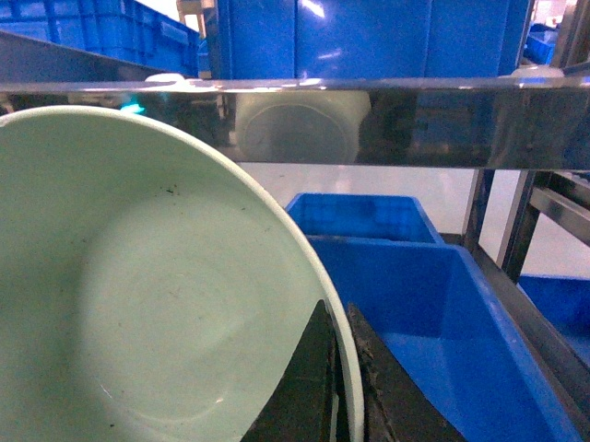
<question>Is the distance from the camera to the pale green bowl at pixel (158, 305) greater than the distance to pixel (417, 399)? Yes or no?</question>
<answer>yes</answer>
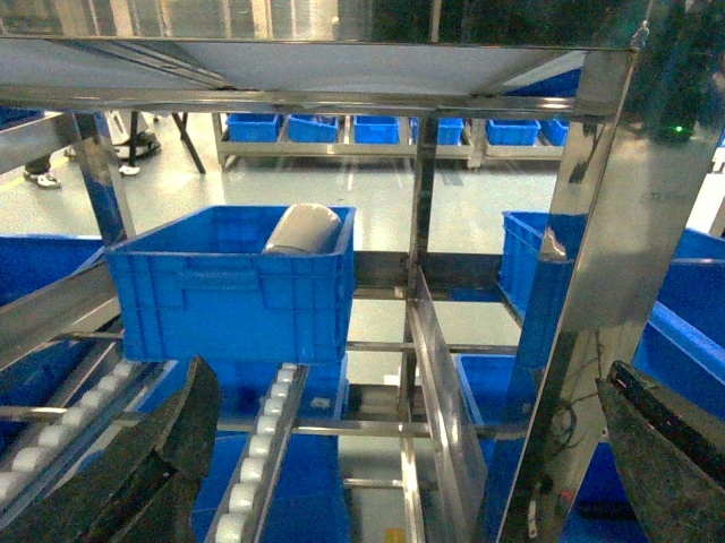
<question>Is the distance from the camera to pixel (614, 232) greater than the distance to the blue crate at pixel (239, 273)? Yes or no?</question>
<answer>no</answer>
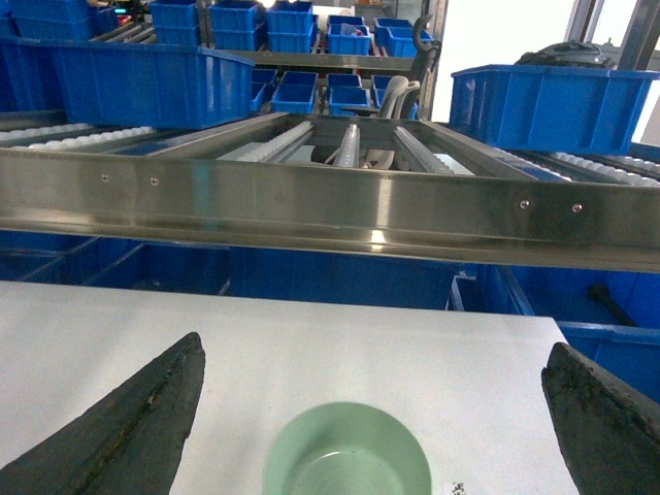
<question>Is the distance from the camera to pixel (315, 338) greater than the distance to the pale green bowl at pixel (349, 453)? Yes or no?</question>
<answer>yes</answer>
